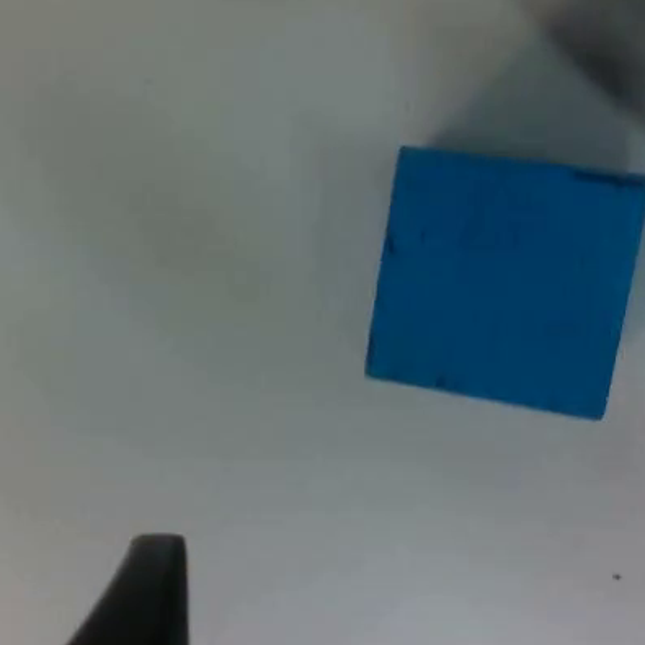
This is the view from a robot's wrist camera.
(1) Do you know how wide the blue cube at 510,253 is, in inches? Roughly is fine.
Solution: About 2 in.
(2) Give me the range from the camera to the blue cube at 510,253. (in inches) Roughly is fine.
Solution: About 8 in.
